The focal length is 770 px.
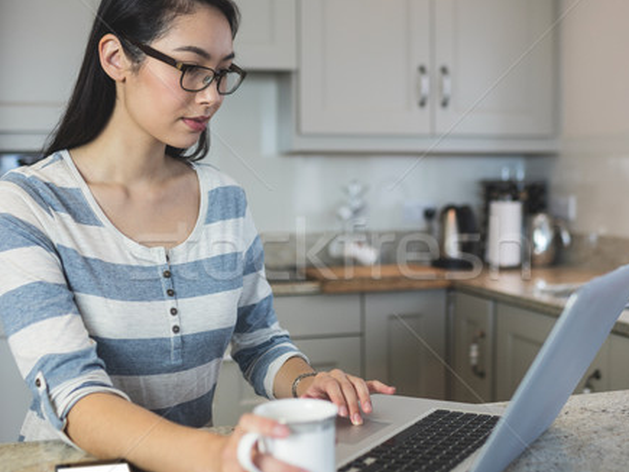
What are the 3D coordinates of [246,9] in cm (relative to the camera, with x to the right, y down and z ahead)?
(-24, -81, 278)

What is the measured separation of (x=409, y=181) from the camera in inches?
131

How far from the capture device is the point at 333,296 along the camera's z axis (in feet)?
8.85

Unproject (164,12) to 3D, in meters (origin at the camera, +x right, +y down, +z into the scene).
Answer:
(-0.23, -0.34, 1.20)

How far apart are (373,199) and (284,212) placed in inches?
15.5

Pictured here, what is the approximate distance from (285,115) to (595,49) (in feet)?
3.98

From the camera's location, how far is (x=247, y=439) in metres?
0.66

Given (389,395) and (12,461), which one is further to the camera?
(389,395)

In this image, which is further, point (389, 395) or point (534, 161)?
point (534, 161)

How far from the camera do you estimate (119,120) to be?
4.22ft

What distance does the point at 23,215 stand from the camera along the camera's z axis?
3.56 feet

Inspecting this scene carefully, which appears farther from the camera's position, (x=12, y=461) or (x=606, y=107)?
(x=606, y=107)

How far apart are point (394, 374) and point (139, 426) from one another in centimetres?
202

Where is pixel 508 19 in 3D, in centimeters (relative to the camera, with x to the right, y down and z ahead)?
(77, -85, 305)

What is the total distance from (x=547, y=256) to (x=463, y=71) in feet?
2.71

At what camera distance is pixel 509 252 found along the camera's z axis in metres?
3.13

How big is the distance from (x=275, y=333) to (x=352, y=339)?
1.42 m

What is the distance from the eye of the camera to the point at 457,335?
9.21ft

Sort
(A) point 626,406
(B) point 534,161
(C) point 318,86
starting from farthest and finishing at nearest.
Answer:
(B) point 534,161, (C) point 318,86, (A) point 626,406

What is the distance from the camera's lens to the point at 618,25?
2.80m

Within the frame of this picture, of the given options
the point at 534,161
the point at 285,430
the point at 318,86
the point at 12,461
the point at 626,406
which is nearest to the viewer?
the point at 285,430

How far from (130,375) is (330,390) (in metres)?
0.36

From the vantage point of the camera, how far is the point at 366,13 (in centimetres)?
289
